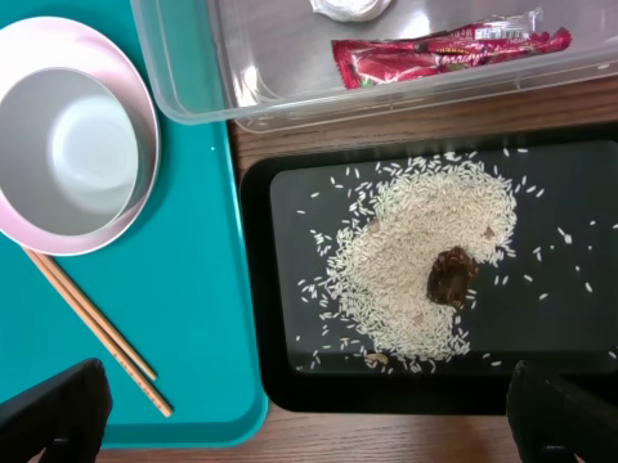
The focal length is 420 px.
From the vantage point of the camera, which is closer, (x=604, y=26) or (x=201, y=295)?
(x=604, y=26)

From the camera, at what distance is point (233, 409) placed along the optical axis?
14.19 inches

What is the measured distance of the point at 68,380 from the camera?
8.0 centimetres

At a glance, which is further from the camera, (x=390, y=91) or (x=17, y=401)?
(x=390, y=91)

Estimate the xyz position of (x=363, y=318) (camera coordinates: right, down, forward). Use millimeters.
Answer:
(43, 68, 326)

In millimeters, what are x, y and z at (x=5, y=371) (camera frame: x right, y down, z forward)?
(-294, 135, 399)

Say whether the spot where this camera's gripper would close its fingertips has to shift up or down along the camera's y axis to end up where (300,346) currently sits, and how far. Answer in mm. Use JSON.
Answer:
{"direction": "down", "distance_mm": 59}

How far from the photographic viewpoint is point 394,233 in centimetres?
31.1

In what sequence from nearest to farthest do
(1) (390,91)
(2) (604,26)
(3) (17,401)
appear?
(3) (17,401)
(1) (390,91)
(2) (604,26)

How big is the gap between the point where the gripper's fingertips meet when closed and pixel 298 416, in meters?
0.285

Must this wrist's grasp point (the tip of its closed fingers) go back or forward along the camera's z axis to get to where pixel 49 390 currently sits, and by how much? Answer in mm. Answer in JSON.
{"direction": "back", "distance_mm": 20}

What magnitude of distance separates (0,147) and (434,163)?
33.1cm

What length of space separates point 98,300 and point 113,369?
0.066 metres

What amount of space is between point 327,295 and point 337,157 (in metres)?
0.107

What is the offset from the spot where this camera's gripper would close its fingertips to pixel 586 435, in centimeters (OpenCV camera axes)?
(4.7, 0.0, -2.6)

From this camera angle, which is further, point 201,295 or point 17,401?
point 201,295

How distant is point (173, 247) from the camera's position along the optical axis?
34.7 cm

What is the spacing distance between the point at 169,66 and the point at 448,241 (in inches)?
8.56

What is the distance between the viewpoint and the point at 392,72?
278 mm

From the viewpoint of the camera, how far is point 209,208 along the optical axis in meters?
0.337

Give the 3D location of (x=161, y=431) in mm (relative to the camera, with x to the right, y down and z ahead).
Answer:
(-132, 180, 372)

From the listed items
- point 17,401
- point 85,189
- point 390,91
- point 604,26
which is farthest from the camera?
point 85,189

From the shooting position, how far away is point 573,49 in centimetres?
27.1

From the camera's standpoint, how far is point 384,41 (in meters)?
0.271

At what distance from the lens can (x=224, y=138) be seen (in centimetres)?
31.7

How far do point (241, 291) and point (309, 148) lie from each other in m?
0.127

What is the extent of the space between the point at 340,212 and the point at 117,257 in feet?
0.645
